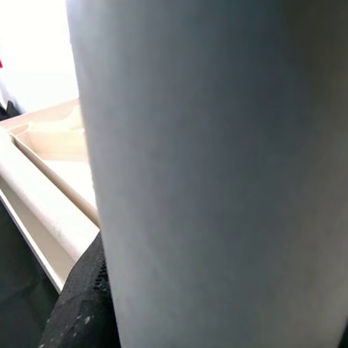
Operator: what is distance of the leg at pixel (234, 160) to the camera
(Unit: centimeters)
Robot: 4.6 cm
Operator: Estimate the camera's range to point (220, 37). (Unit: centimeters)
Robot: 4.0 cm
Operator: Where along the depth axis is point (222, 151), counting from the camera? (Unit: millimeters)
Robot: 46 mm
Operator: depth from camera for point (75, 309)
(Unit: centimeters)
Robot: 6.1 cm
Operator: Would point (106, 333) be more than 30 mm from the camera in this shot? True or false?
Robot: true
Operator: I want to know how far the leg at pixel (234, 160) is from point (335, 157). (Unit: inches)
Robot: 0.6 in
